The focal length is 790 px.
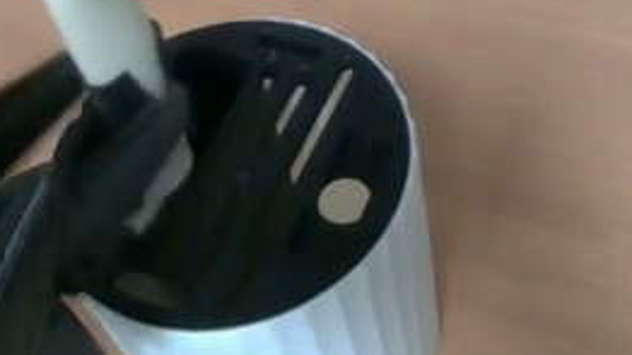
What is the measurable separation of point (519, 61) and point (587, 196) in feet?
0.403

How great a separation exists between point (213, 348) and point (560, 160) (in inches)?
12.20

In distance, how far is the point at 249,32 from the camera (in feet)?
1.124

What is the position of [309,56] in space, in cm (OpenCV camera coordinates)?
(-0.3, -5.0, 32.9)

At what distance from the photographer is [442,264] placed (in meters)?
0.480

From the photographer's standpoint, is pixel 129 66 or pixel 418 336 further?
pixel 418 336

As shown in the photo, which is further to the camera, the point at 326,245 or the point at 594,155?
the point at 594,155

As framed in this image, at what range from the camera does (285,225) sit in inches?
11.49

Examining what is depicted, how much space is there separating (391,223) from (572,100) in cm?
29.9

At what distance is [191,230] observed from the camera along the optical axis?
293 millimetres

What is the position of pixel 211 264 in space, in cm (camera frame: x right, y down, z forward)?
(-3.8, 3.2, 28.5)

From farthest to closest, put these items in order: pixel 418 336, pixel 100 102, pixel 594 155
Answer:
pixel 594 155
pixel 418 336
pixel 100 102

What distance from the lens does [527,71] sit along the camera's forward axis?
56.0 cm

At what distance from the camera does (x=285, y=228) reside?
29.1 centimetres

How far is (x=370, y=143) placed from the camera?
30.6 centimetres

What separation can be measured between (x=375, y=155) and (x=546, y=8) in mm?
347

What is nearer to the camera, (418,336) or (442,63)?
(418,336)

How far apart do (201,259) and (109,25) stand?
0.289 feet

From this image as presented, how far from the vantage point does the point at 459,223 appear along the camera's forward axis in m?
0.495

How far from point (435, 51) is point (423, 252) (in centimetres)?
26.6

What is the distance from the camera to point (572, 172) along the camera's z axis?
1.658 feet

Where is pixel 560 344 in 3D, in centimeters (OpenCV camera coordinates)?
(13.7, 9.4, 43.9)

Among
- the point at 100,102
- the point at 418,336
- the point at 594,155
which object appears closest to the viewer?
the point at 100,102
